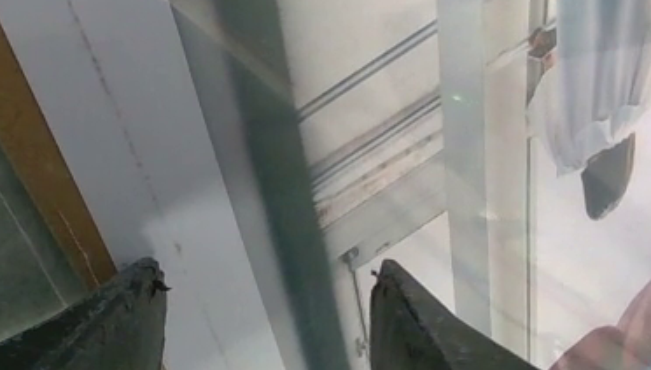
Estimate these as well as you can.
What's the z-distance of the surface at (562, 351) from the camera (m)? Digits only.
0.279

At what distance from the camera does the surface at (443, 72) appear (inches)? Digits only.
6.8

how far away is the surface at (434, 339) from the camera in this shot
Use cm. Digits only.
10.0

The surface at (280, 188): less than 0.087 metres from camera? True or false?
False.

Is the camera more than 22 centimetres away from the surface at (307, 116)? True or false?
False.

